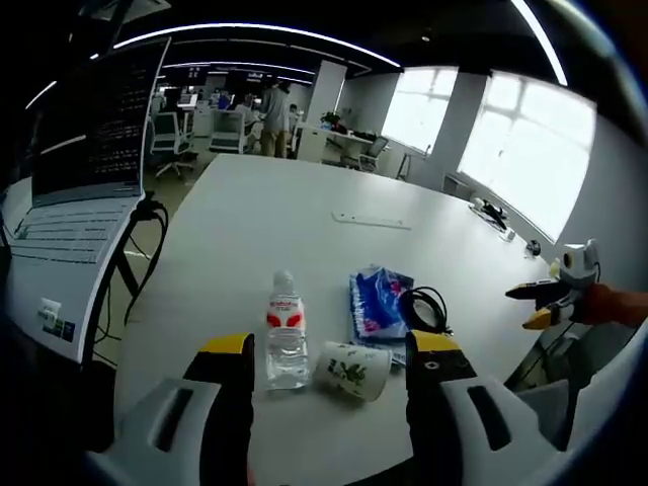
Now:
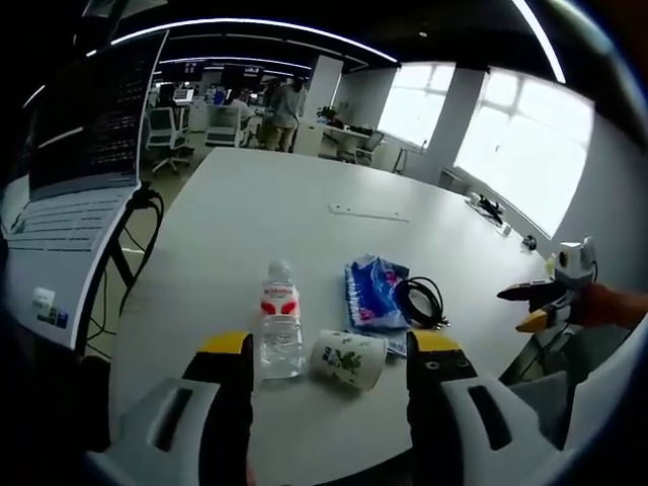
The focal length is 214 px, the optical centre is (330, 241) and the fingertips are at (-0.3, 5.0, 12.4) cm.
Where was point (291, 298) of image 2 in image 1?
[297, 311]
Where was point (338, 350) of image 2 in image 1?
[343, 363]
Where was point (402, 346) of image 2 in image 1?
[406, 357]
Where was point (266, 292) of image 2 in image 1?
[272, 304]
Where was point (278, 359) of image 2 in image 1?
[284, 371]
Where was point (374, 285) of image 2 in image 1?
[378, 295]
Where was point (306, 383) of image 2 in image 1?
[310, 394]
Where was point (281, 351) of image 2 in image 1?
[287, 363]
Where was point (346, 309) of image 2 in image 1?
[351, 320]
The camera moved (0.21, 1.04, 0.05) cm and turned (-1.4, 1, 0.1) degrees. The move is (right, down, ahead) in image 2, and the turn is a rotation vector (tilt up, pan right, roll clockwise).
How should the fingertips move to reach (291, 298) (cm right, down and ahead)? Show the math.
In image 1: (297, 311)
Lens distortion: small
With the camera's turn undone = (297, 311) rotated by (1.4, -1, -0.1) degrees = (294, 306)
Disparity in y = 306 - 298 = 8 px, too small to triangulate
Depth ≈ 26.1 cm
Right of the camera ≈ -4.9 cm
Down from the camera ≈ 7.3 cm
Offset = (right, down, depth) - fingertips = (-4.9, 7.3, 26.1) - (-0.3, 5.0, 12.4) = (-4.6, 2.3, 13.7) cm
Between the fingers? no
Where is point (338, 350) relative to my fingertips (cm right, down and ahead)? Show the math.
In image 1: (343, 363)
Lens distortion: too large to triangulate
Depth ≈ 21.7 cm
Right of the camera ≈ 0.9 cm
Down from the camera ≈ 12.3 cm
Offset = (right, down, depth) - fingertips = (0.9, 12.3, 21.7) - (-0.3, 5.0, 12.4) = (1.2, 7.3, 9.3) cm
Between the fingers? no
